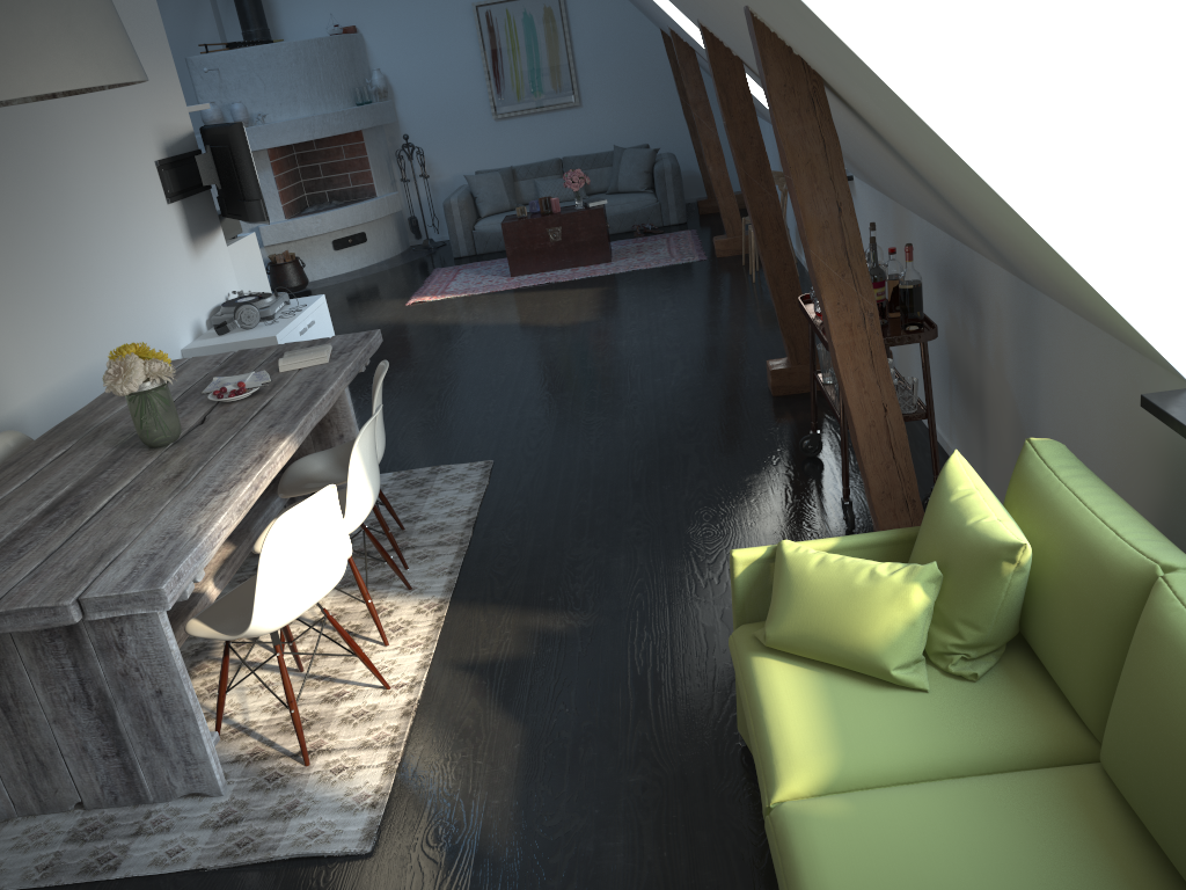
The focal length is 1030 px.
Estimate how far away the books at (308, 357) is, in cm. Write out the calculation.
Endpoints: (278, 363), (331, 351)
Actual size: about 23.4 cm
Apparent size = sqrt((331 - 278)^2 + (363 - 351)^2) = 54 px
Distance from the camera = focal length * actual size / apparent size = 1030 * 23.4 / 54 = 446.3 cm
